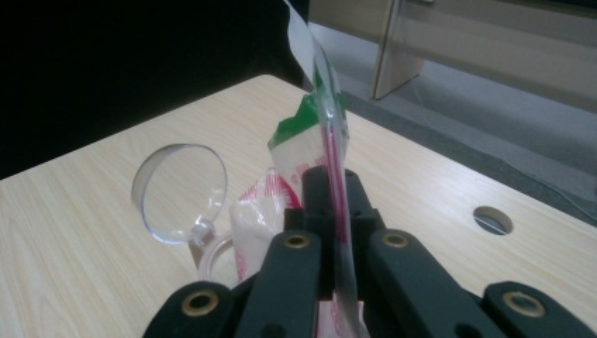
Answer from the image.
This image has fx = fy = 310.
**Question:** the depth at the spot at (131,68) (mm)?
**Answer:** 719 mm

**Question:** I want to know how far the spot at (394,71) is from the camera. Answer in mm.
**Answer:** 1812 mm

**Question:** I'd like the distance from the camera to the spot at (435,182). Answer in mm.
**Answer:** 459 mm

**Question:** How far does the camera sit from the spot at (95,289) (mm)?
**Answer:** 326 mm

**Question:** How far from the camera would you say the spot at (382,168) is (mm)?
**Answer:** 480 mm

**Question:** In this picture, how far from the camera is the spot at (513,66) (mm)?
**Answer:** 1368 mm

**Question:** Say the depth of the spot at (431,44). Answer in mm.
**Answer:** 1546 mm

